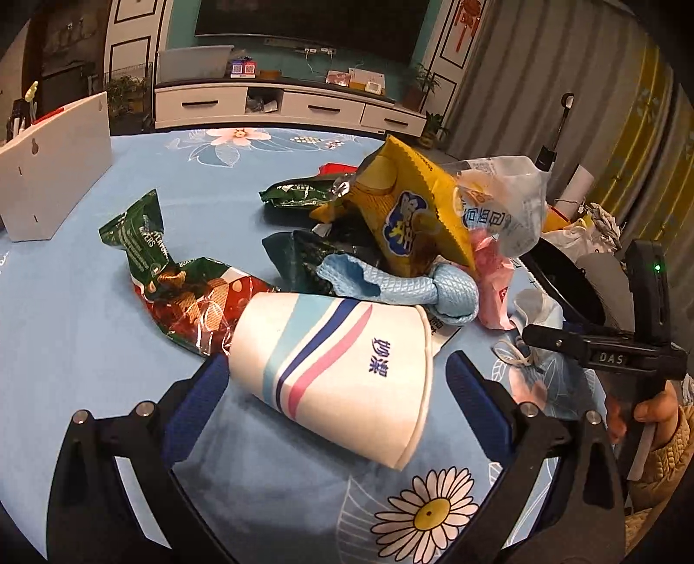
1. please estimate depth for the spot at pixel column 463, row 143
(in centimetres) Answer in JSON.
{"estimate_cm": 219.4}
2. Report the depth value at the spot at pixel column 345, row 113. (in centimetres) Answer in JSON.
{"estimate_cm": 163.1}
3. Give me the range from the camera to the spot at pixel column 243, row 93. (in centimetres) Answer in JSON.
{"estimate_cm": 127.7}
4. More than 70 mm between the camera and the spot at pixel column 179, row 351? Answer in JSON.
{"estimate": true}
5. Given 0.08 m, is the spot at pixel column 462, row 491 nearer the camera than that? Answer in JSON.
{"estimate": false}
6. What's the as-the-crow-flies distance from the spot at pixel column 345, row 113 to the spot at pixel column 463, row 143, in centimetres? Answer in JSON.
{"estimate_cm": 133.3}
